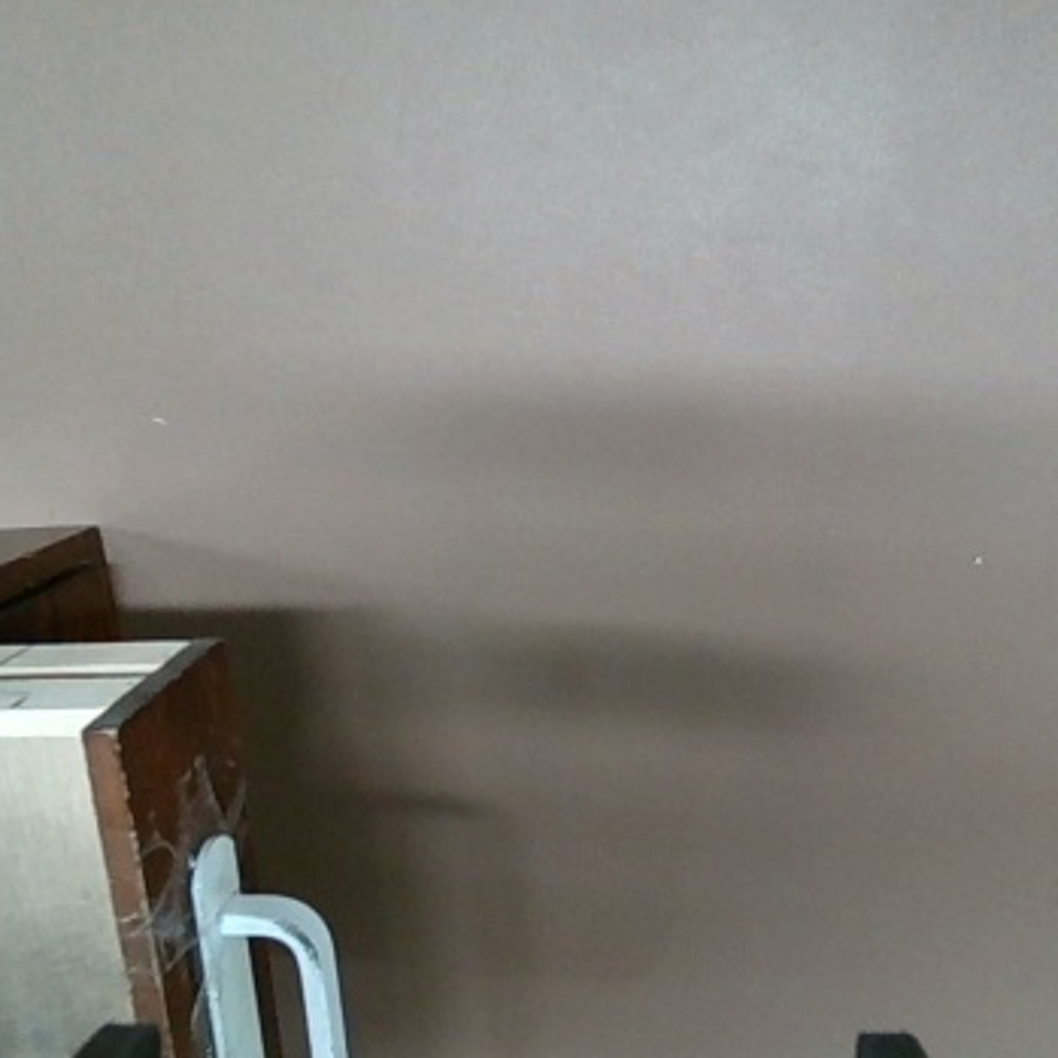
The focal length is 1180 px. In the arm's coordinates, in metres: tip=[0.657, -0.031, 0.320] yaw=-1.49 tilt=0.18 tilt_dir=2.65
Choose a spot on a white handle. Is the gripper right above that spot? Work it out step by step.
White handle: pixel (228, 917)
Going straight down, the gripper lands at: (629, 493)
Offset right in the picture ≈ -0.113 m
Offset up in the picture ≈ -0.097 m
Picture right, in the arm's axes = (cos(yaw), sin(yaw)) = (cos(-1.49), sin(-1.49)) = (0.081, -0.997)
Picture up, in the arm's axes = (-sin(yaw), cos(yaw)) = (0.997, 0.081)
Move = offset right * picture right + offset up * picture up = -0.113 * (0.081, -0.997) + (-0.097) * (0.997, 0.081) = (-0.106, 0.105) m
Goal = tip + move = (0.657, -0.031) + (-0.106, 0.105) = (0.551, 0.074) m
Length of the move = sqrt((-0.106)^2 + 0.105^2) = 0.149 m
Lined up (within 0.02 m)? 0.149 >= 0.02, so no
